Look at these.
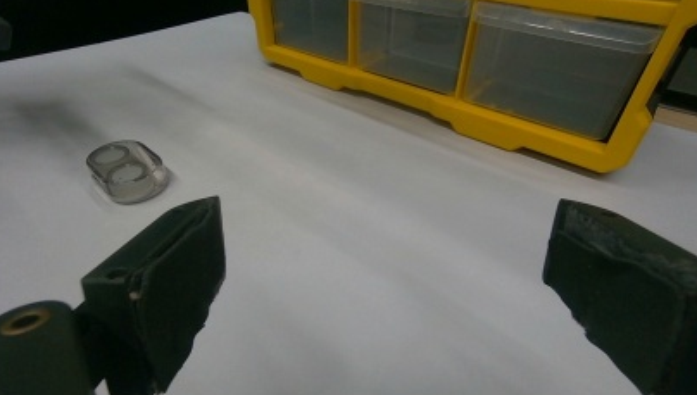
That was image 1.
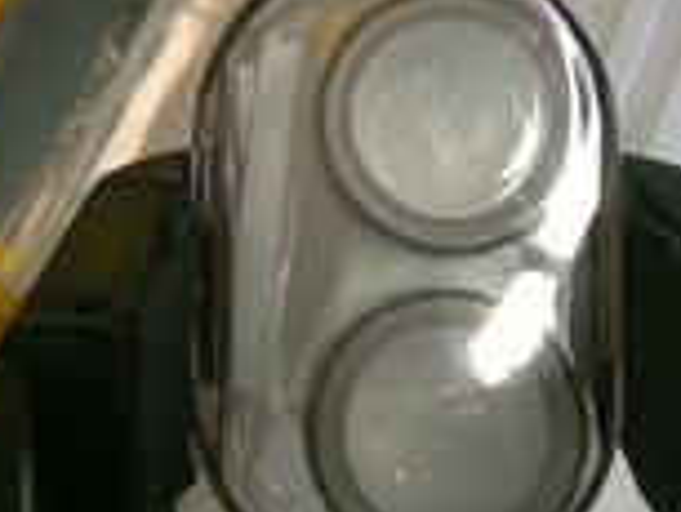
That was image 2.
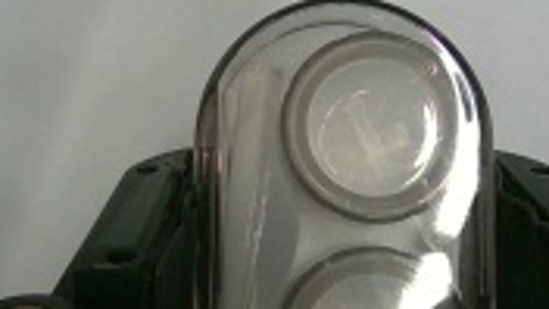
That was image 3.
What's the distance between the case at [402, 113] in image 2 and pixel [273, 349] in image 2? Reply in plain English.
Straight-line distance, the case at [402, 113] in image 2 to pixel [273, 349] in image 2: 2.2cm.
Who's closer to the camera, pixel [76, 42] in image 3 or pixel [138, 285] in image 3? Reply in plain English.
Pixel [76, 42] in image 3 and pixel [138, 285] in image 3 differ in depth, and the closer of them is pixel [138, 285] in image 3.
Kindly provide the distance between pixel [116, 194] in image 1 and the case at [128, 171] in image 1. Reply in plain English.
A string stretched from pixel [116, 194] in image 1 to the case at [128, 171] in image 1 would measure 1.8cm.
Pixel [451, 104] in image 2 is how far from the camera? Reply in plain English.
Pixel [451, 104] in image 2 has a depth from the camera of 8.2cm.
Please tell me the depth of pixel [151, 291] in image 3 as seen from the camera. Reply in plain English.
In camera coordinates, pixel [151, 291] in image 3 has a depth of 7.1cm.
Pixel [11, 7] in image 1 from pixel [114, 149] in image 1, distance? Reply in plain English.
The distance from pixel [11, 7] in image 1 to pixel [114, 149] in image 1 is 39.6cm.
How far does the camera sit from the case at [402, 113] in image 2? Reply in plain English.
The range from the camera to the case at [402, 113] in image 2 is 8.1cm.
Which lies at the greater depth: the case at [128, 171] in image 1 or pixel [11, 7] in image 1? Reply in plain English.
Of the case at [128, 171] in image 1 and pixel [11, 7] in image 1, the more remote from the camera is pixel [11, 7] in image 1.
